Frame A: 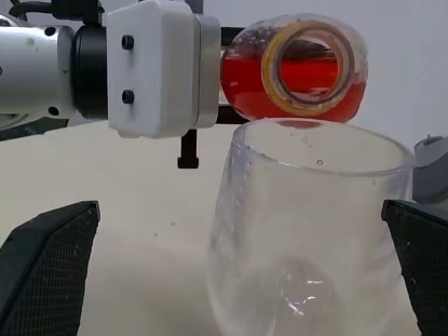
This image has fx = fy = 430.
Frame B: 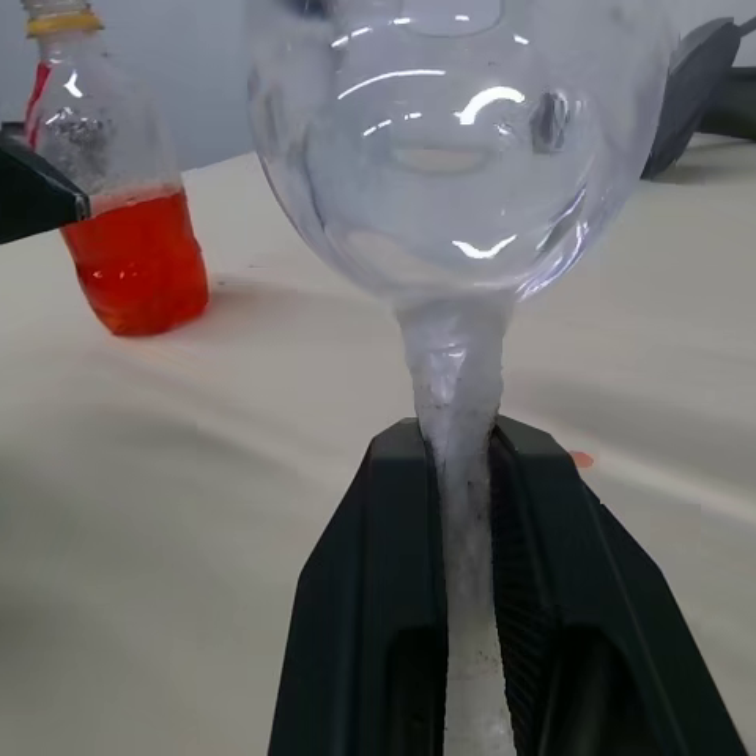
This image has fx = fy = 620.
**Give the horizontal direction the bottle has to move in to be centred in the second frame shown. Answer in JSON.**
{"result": "right"}

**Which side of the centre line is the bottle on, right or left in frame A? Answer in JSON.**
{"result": "right"}

